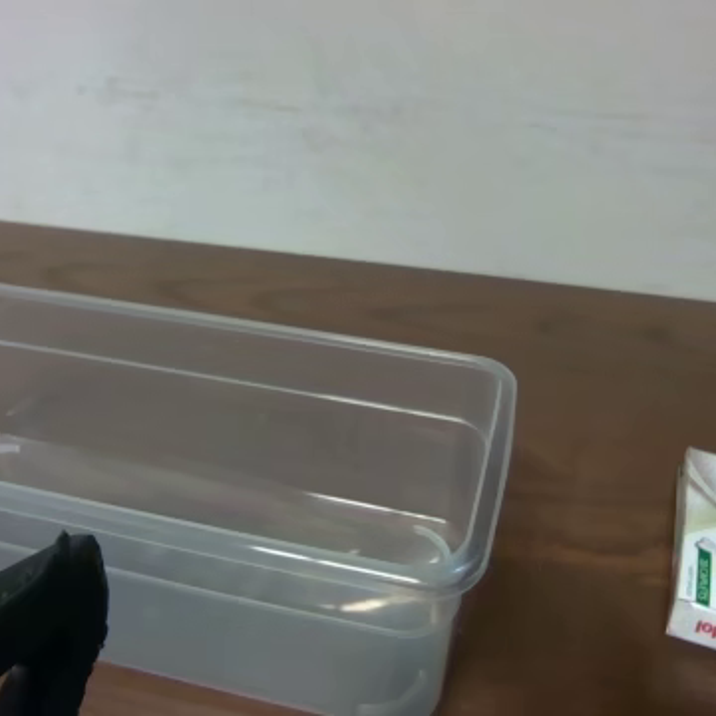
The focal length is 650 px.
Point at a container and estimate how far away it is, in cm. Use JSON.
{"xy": [273, 458], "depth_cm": 34.8}
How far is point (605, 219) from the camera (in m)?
0.578
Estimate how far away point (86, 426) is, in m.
0.365
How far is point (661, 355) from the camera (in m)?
0.510
